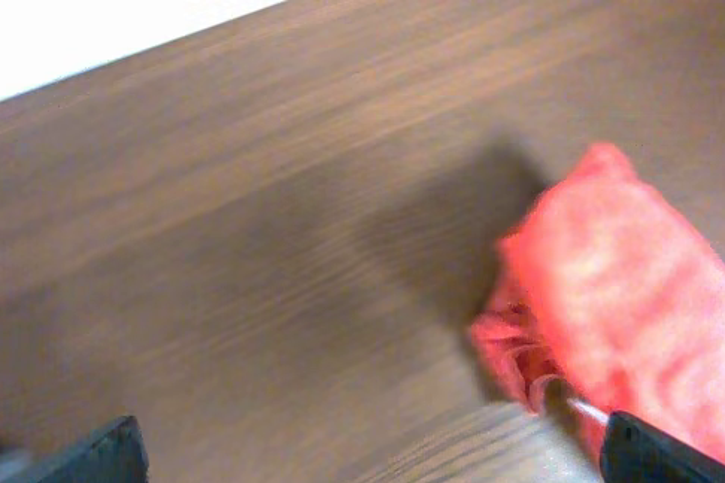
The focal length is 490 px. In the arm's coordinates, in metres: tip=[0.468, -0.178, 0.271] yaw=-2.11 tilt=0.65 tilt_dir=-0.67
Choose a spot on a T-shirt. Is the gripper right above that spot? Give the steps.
T-shirt: at (645, 304)
Going straight down, the gripper lands at: (339, 381)
Error right in the picture: about 0.215 m
Error up in the picture: about 0.056 m
Picture right, in the arm's axes = (cos(yaw), sin(yaw)) = (cos(-2.11), sin(-2.11)) = (-0.513, -0.858)
Picture up, in the arm's axes = (-sin(yaw), cos(yaw)) = (0.858, -0.513)
Move = error right * picture right + error up * picture up = 0.215 * (-0.513, -0.858) + 0.056 * (0.858, -0.513) = (-0.062, -0.213) m
New position = tip + move = (0.468, -0.178) + (-0.062, -0.213) = (0.406, -0.391) m
Distance to move = sqrt((-0.062)^2 + (-0.213)^2) = 0.222 m
Lined up (within 0.02 m)? 0.222 >= 0.02, so no
